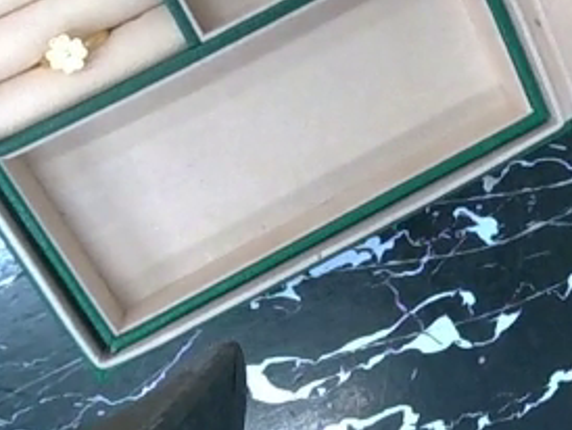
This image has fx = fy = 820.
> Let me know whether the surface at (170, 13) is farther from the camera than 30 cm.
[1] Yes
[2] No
[2] No
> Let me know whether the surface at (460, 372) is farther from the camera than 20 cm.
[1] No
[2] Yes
[2] Yes
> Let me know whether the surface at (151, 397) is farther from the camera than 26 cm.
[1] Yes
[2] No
[2] No
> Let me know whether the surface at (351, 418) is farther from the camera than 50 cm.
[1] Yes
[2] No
[2] No
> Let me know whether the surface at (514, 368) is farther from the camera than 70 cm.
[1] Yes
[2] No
[2] No
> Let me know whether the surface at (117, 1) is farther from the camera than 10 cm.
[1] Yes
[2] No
[1] Yes
